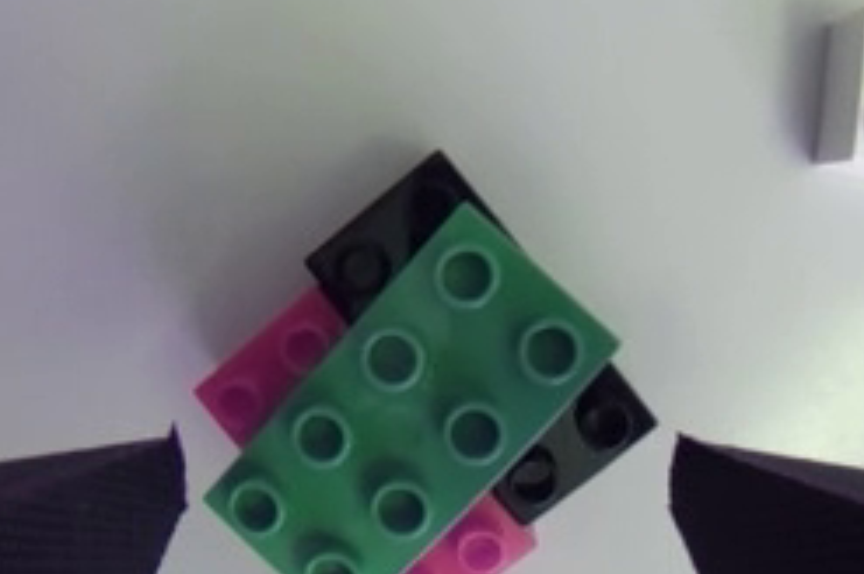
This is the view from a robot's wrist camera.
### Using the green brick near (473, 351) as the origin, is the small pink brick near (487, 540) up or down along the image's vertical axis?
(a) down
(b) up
(a) down

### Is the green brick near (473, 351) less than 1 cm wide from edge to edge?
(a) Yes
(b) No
(b) No

